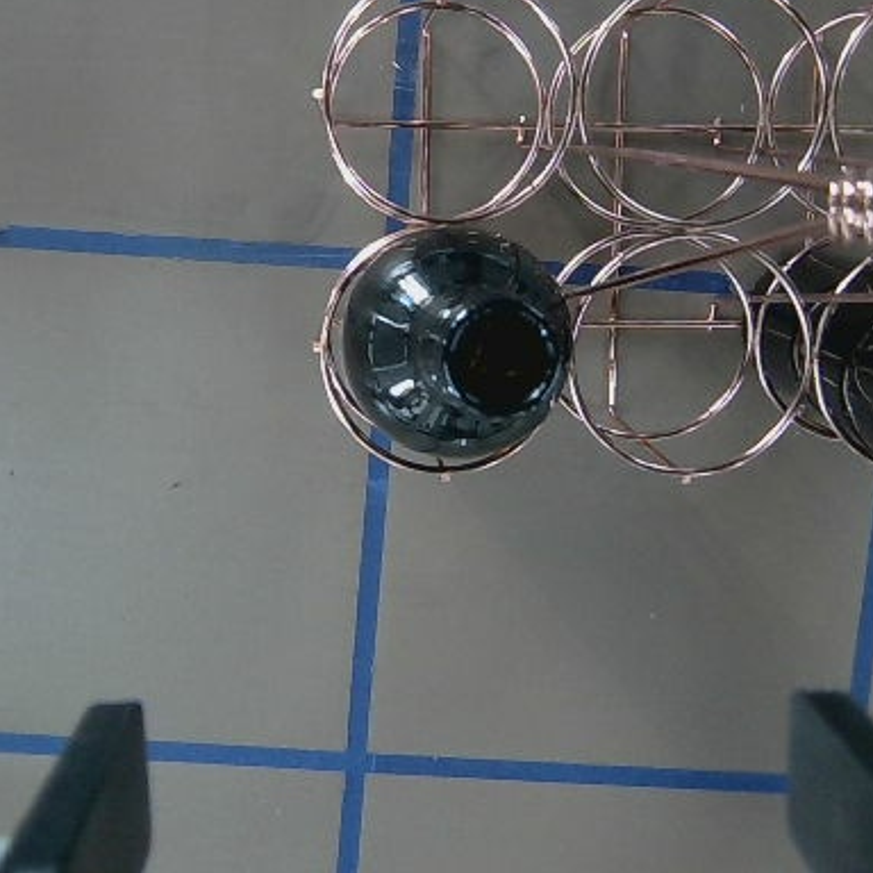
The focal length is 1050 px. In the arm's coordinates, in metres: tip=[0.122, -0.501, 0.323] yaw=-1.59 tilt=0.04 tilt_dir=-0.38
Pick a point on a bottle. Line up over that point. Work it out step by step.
Bottle: at (455, 323)
Going straight down, the gripper lands at: (401, 417)
Error right in the picture ~ 0.006 m
Error up in the picture ~ 0.056 m
Picture right, in the arm's axes = (cos(yaw), sin(yaw)) = (cos(-1.59), sin(-1.59)) = (-0.019, -1.000)
Picture up, in the arm's axes = (-sin(yaw), cos(yaw)) = (1.000, -0.019)
Move = error right * picture right + error up * picture up = 0.006 * (-0.019, -1.000) + 0.056 * (1.000, -0.019) = (0.056, -0.007) m
New position = tip + move = (0.122, -0.501) + (0.056, -0.007) = (0.178, -0.508) m
Distance to move = sqrt(0.056**2 + (-0.007)**2) = 0.056 m
Lined up already (within 0.02 m)? 0.056 >= 0.02, so no
